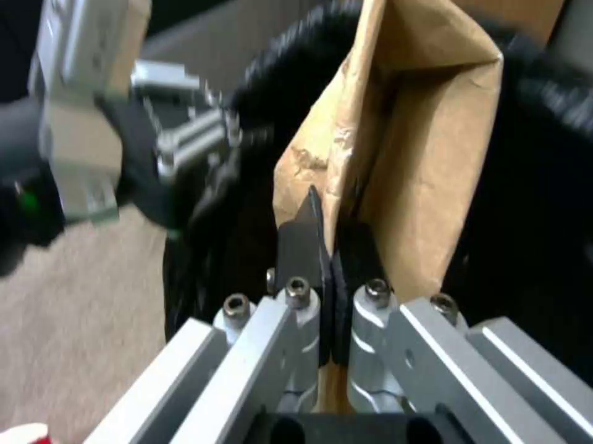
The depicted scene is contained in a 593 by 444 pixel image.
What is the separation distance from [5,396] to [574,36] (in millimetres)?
1222

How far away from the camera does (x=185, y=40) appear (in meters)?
0.664

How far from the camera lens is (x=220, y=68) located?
2.419 ft

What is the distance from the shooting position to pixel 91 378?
0.468m

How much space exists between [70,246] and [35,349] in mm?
161

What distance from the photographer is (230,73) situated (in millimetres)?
760

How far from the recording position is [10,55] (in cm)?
54.0

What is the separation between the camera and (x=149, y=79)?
167mm

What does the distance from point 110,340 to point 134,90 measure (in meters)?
0.450

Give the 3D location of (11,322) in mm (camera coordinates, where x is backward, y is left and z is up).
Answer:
(-545, 530, -141)

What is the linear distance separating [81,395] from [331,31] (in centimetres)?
54.3

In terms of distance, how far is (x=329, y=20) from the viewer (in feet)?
0.482

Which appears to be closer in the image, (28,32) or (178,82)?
(178,82)

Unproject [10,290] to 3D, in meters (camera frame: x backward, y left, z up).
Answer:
(-0.581, 0.566, -0.102)

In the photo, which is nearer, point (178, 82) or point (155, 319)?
point (178, 82)

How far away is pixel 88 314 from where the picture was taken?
527mm

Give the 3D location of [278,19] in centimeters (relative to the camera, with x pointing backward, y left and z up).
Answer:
(-76.7, 4.9, 39.3)

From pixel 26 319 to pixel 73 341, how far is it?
0.413 ft

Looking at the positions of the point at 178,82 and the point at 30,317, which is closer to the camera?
the point at 178,82

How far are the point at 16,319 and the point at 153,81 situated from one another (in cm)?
61.3

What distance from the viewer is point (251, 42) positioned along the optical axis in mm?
753
